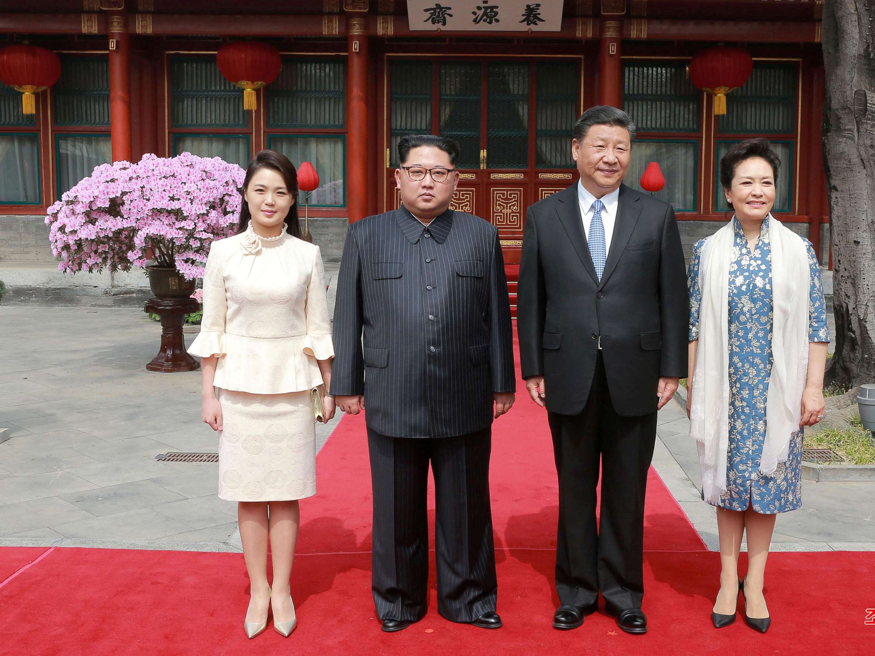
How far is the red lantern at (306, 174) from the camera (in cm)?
1149.2
